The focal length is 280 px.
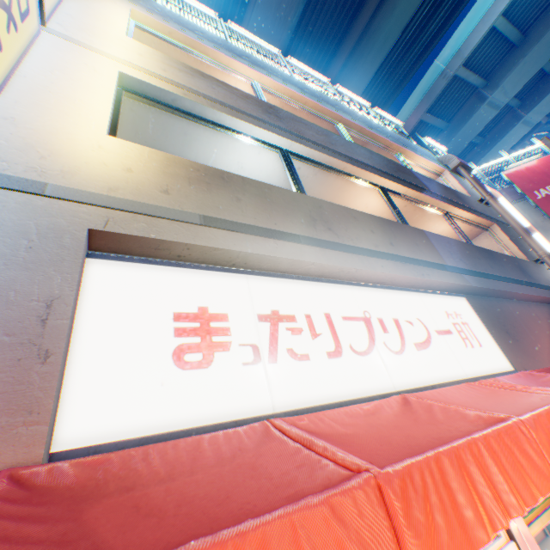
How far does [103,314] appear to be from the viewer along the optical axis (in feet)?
6.84

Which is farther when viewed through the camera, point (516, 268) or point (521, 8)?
point (521, 8)

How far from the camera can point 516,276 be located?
22.9ft

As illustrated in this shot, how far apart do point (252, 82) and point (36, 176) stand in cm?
626

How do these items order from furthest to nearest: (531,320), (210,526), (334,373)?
(531,320), (334,373), (210,526)

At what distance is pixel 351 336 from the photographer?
3.21m

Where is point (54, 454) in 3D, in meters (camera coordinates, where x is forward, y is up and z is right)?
(1.54, -1.00, -1.24)

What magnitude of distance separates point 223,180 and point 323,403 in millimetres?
2750

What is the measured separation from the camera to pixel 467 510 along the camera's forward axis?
1.17m

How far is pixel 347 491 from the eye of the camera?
0.98 metres

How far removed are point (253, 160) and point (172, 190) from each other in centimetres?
289

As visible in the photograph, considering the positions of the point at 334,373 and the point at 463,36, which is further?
the point at 463,36

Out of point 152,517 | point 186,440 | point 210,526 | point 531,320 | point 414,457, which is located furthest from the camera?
point 531,320

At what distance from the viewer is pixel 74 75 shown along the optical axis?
3271 millimetres

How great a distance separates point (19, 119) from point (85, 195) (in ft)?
3.34

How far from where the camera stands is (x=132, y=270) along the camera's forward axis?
7.91 feet

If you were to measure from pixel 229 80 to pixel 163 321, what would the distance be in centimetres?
688

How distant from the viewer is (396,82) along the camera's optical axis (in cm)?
2225

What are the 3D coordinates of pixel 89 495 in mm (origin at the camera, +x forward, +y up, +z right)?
(1109, -889, -747)

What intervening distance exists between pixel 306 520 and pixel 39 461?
52.7 inches

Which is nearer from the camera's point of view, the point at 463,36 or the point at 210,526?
the point at 210,526

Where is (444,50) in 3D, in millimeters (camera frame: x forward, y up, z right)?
(21812, 17825, 13462)

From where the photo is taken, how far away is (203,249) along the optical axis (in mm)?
2701
